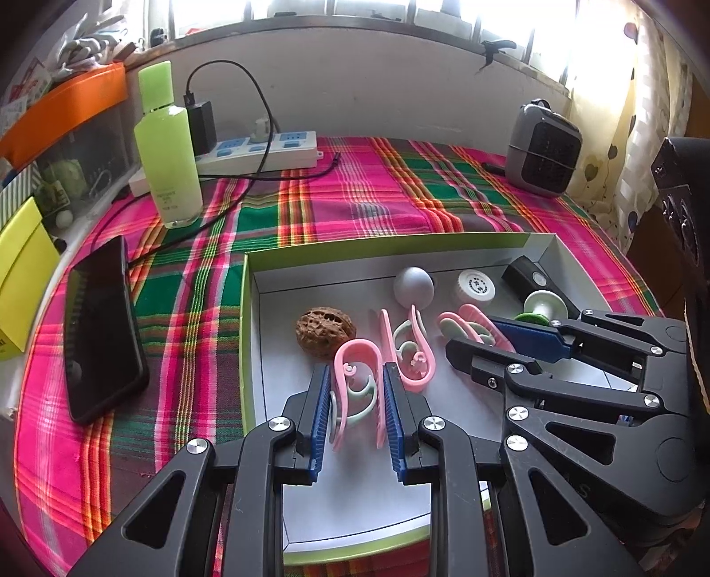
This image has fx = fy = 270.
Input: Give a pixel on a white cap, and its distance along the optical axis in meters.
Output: (476, 286), 0.158 m
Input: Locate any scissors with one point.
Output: no scissors in view
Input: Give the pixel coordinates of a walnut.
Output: (326, 331)
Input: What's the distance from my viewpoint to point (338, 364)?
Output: 0.115 m
